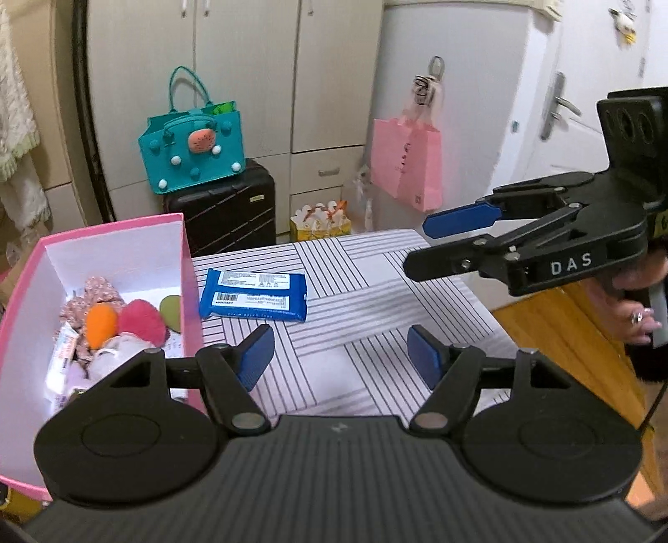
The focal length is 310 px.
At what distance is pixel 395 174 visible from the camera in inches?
40.28

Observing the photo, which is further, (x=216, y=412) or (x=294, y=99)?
(x=294, y=99)

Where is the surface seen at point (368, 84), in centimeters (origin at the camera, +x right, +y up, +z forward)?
(12.7, 68.7, 109.3)

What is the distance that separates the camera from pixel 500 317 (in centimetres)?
124.5

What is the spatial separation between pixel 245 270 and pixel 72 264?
0.237 meters

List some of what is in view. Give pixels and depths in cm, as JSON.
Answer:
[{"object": "pink bag", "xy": [411, 167], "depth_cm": 94.0}, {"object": "teal felt bag", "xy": [192, 150], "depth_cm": 73.1}, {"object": "striped table", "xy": [376, 301], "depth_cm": 38.9}, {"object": "blue wipes pack", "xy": [253, 295], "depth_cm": 35.0}, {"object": "pink pompom", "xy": [140, 320], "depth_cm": 27.0}, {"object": "pink box", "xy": [113, 228], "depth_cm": 28.0}]

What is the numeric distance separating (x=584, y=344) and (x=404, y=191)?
1196mm

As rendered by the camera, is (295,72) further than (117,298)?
Yes

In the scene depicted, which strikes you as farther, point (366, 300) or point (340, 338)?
point (366, 300)

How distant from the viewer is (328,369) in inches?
12.06

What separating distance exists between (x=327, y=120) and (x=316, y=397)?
106.2cm

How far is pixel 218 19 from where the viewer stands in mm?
683

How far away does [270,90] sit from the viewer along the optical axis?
3.042 feet

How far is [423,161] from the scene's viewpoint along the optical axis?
880 mm

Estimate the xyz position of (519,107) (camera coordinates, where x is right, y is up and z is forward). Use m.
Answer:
(0.470, 0.385, 0.630)

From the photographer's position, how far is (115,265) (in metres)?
0.306

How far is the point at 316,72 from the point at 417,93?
0.369m

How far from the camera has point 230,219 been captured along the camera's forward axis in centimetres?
90.1
